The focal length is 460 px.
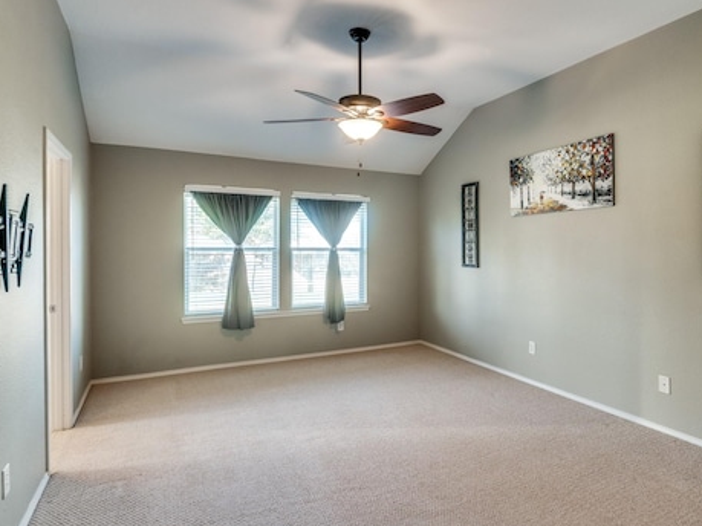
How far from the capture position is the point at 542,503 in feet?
7.87

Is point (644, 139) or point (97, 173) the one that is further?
point (97, 173)

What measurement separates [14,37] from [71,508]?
2.39 meters

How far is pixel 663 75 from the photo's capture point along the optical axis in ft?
10.4

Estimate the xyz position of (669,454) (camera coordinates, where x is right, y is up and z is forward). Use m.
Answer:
(2.13, -1.29, 2.85)

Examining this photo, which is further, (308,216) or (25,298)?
(308,216)

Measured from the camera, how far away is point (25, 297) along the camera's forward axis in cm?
259

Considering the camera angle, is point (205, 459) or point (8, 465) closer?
point (8, 465)

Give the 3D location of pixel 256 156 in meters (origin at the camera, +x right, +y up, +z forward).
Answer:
(-1.10, 1.27, 5.68)

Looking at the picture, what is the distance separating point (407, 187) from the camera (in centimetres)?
647

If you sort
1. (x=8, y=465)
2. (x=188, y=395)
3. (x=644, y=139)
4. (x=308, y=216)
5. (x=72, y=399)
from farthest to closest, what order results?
1. (x=308, y=216)
2. (x=188, y=395)
3. (x=72, y=399)
4. (x=644, y=139)
5. (x=8, y=465)

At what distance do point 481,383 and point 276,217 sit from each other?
3121 mm

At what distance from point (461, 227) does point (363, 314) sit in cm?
180

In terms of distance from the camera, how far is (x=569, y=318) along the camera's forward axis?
4001 mm

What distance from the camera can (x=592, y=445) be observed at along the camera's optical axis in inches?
120

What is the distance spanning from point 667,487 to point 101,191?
553 centimetres

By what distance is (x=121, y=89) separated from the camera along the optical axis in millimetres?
4370

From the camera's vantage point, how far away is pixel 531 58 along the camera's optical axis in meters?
3.80

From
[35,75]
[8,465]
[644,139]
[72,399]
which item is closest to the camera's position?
[8,465]

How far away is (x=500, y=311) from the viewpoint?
4893 millimetres

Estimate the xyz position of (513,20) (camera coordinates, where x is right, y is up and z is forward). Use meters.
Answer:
(1.15, 1.71, 3.13)

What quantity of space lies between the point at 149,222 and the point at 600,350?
4714mm

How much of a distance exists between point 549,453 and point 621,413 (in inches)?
40.4
